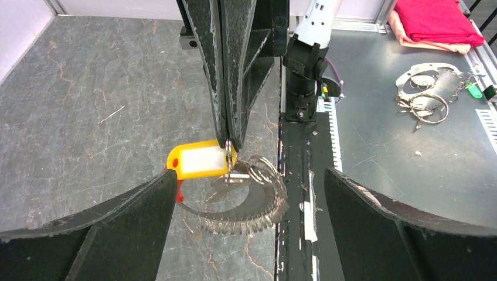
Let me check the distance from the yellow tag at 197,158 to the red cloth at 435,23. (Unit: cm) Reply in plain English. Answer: Going straight from the yellow tag at 197,158 to the red cloth at 435,23 covers 85.9 cm.
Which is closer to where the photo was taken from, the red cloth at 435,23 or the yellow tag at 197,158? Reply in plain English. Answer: In this photo, of the red cloth at 435,23 and the yellow tag at 197,158, the one closer to the camera is the yellow tag.
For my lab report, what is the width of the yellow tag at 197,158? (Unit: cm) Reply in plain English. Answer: In reality, the yellow tag at 197,158 is 2.2 cm wide.
